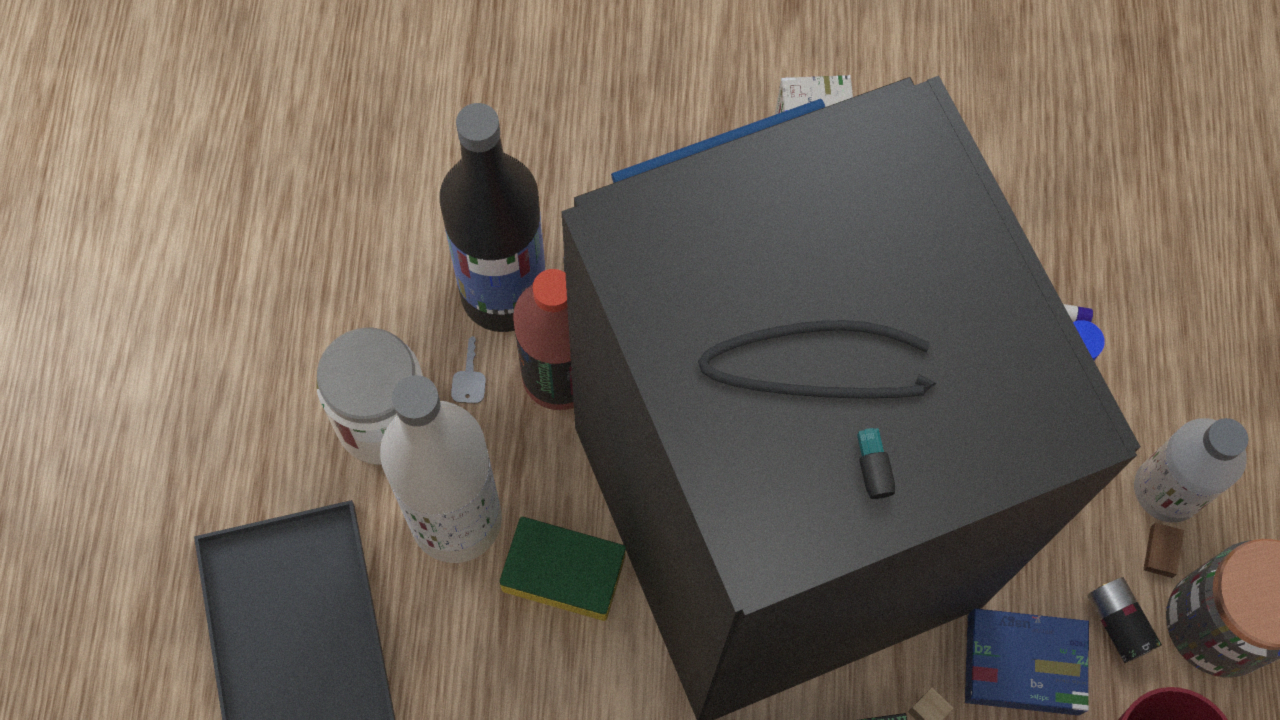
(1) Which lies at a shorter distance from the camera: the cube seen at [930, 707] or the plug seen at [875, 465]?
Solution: the plug
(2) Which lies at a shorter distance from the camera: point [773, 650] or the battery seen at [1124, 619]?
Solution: point [773, 650]
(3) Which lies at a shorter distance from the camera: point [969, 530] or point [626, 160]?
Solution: point [969, 530]
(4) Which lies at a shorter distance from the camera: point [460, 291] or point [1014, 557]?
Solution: point [1014, 557]
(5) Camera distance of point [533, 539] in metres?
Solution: 1.30 m
